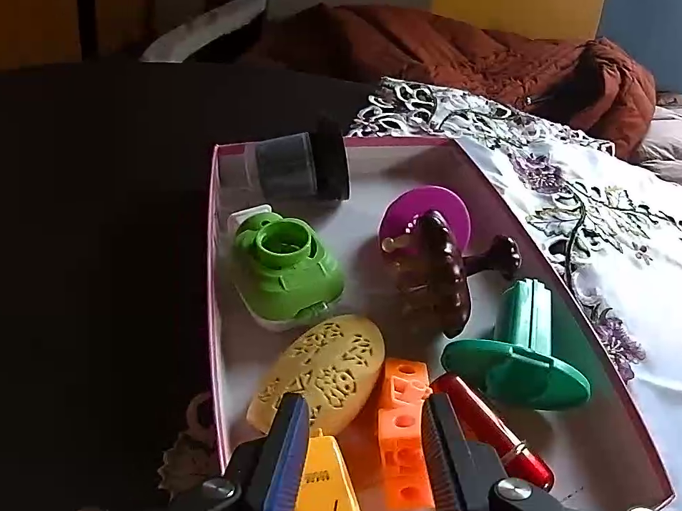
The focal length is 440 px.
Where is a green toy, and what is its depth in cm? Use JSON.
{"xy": [288, 277], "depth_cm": 20.2}
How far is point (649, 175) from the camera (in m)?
0.460
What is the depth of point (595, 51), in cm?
65.1
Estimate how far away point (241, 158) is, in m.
0.284
